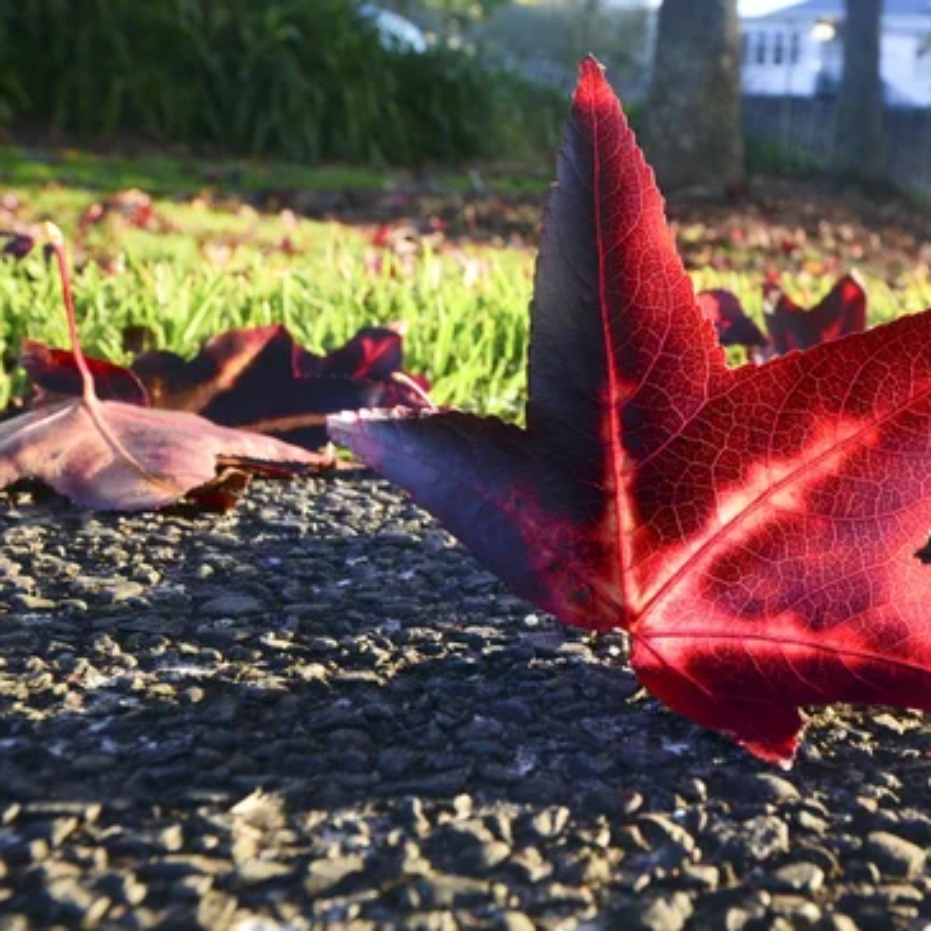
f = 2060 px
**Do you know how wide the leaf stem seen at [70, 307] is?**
0.002 metres

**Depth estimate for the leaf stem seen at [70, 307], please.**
0.514 metres

